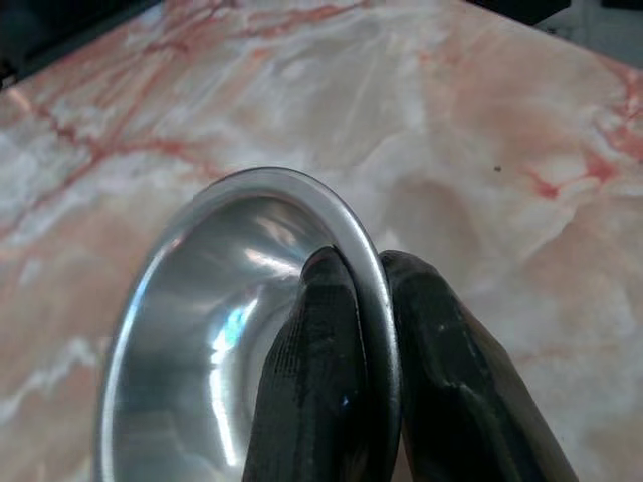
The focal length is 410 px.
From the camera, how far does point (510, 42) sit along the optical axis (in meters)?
0.25

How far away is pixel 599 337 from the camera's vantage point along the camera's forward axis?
0.14 m

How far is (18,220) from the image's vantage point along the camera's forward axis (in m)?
0.33

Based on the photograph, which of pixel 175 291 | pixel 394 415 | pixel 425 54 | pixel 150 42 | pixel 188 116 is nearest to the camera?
pixel 394 415

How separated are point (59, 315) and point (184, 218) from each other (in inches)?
5.94

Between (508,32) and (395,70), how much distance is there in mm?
72

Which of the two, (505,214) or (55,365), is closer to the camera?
(505,214)

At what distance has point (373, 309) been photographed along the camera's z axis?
0.08 m

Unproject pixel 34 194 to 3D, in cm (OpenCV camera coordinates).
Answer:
(-24.6, -3.8, 34.6)

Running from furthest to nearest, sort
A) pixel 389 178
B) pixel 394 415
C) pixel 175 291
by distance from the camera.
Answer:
pixel 389 178
pixel 175 291
pixel 394 415

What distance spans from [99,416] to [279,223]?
0.308ft

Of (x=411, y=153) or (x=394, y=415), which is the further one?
(x=411, y=153)

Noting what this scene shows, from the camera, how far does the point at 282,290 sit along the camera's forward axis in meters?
0.15

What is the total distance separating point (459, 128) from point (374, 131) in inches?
1.90

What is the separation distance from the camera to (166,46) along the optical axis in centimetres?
45.6

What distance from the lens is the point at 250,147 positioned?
10.74 inches

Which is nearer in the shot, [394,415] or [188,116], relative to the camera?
[394,415]

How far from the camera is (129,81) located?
1.416ft

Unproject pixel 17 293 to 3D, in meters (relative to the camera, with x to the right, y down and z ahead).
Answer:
(-0.201, 0.036, 0.267)

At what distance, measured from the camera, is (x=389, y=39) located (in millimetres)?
295

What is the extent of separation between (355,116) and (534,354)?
171mm

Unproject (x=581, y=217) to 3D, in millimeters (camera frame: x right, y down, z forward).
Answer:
(104, -8, 163)

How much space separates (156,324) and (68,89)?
1.542ft
